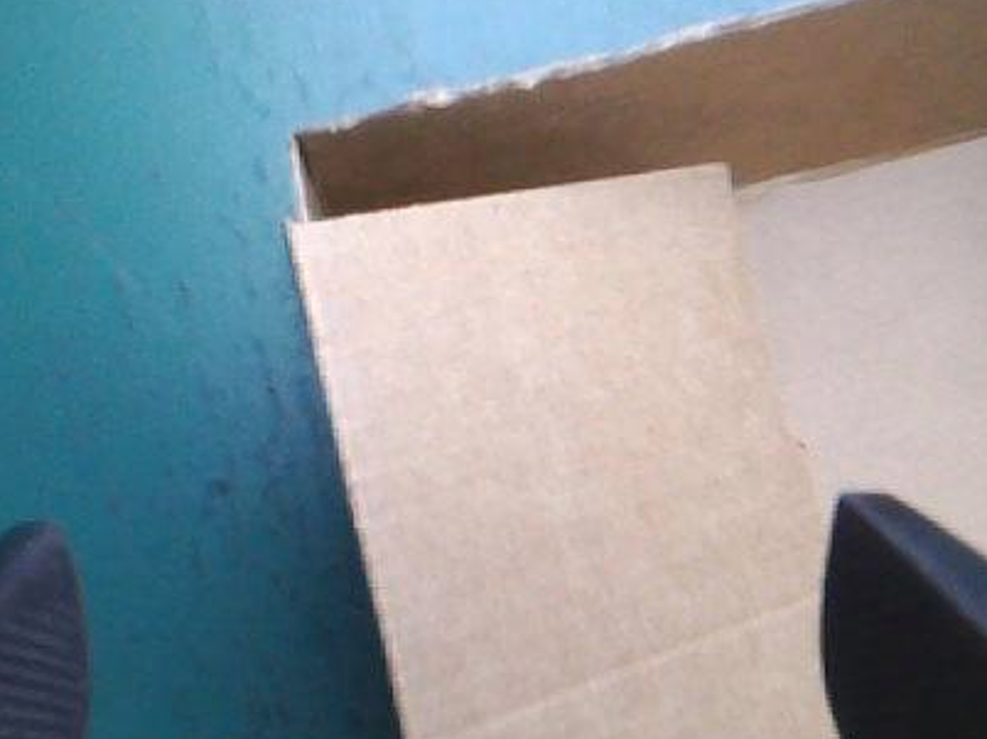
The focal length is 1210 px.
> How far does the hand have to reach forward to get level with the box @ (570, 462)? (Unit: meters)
0.096 m
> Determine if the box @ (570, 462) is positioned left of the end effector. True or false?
False
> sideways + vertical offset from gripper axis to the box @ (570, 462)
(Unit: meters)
0.024 m right and 0.039 m down
